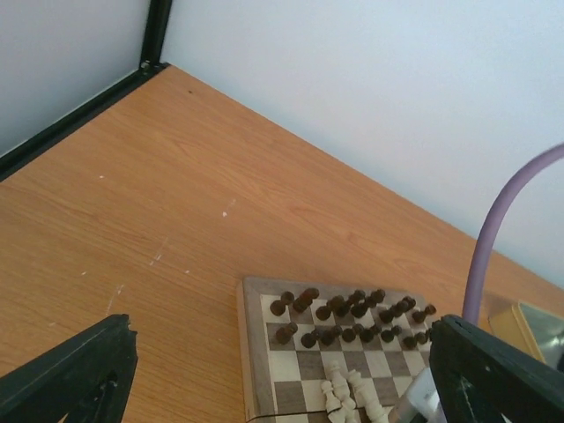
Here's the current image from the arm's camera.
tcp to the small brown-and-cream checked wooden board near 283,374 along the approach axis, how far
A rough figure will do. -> 0.17 meters
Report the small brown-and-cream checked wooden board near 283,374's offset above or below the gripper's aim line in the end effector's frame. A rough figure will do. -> 0.22 meters down
